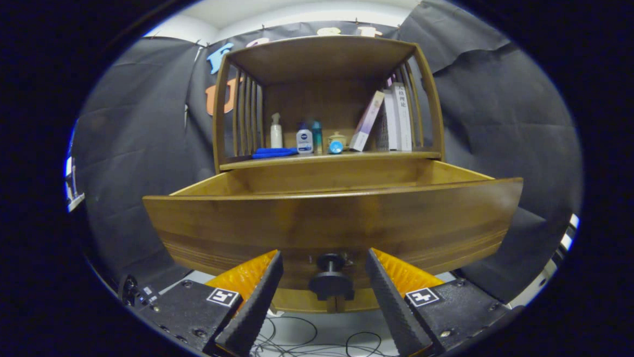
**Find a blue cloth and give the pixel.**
(273, 152)

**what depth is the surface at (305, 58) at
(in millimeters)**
436 mm.

